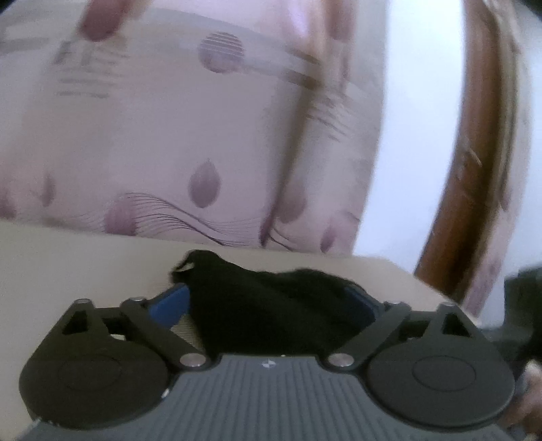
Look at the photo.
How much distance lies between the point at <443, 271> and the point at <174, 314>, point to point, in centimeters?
About 122.3 cm

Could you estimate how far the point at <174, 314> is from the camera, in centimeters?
About 11.8 cm

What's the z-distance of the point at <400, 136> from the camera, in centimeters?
About 57.6 cm

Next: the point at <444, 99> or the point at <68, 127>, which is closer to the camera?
The point at <68, 127>

